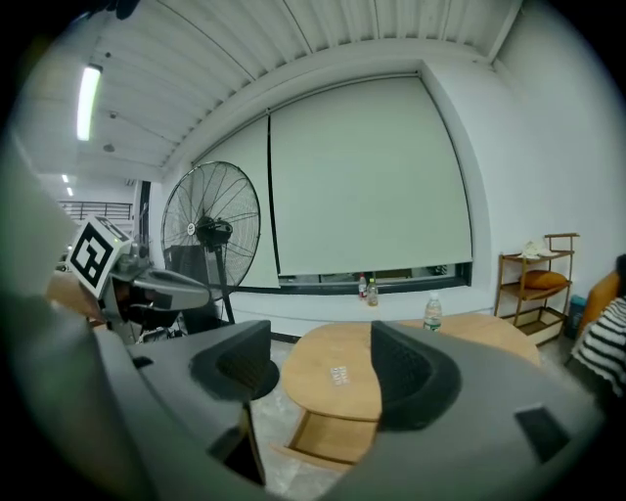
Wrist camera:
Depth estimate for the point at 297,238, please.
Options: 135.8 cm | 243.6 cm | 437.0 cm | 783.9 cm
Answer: 135.8 cm
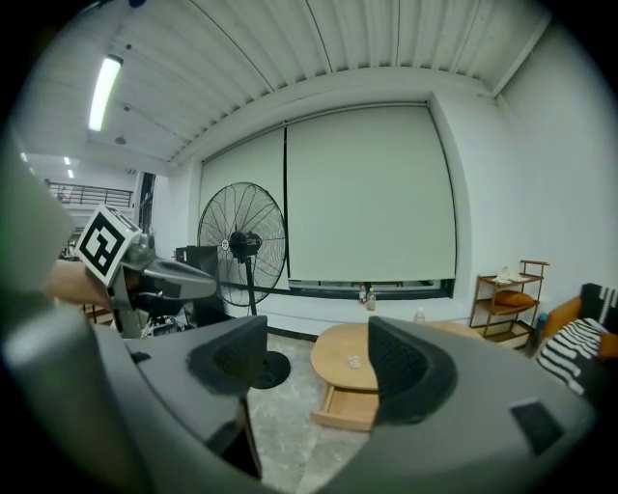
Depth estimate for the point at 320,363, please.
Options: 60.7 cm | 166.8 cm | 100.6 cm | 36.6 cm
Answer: 60.7 cm
